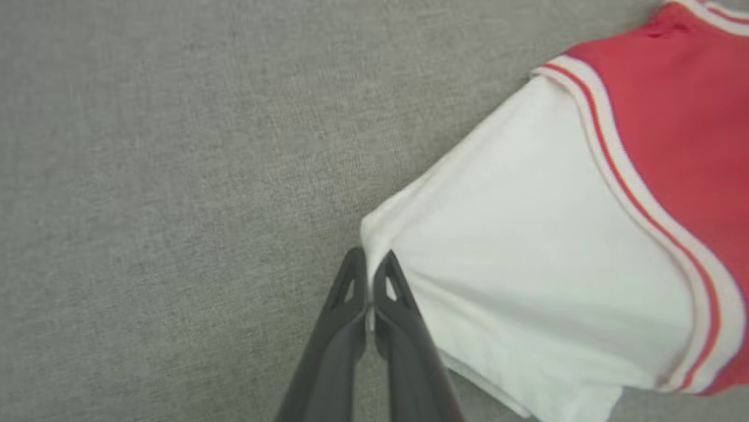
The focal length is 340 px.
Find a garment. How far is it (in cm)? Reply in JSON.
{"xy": [595, 236], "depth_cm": 13.4}
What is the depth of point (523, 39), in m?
0.148
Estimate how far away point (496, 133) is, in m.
0.136
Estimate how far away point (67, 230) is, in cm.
12.7
